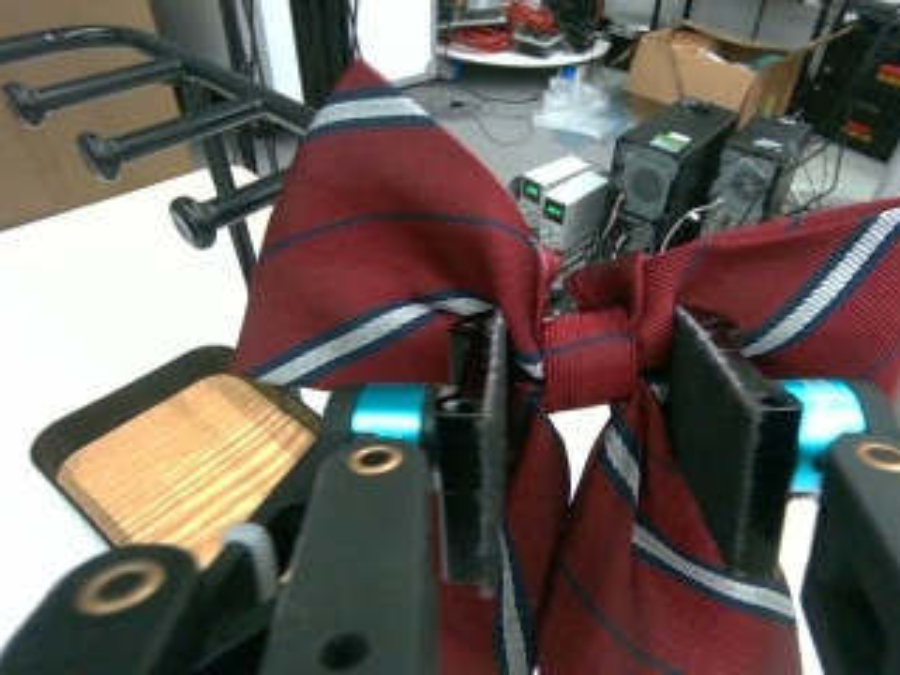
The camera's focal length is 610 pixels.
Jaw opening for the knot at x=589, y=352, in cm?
1.4 cm
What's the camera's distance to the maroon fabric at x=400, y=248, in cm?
10.1 cm
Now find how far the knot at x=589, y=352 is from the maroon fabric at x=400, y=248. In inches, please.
1.4 in
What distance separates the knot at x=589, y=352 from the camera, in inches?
3.8 in
